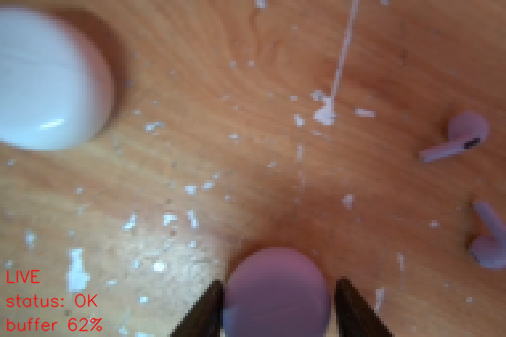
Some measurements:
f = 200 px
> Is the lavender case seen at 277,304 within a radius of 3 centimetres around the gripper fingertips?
yep
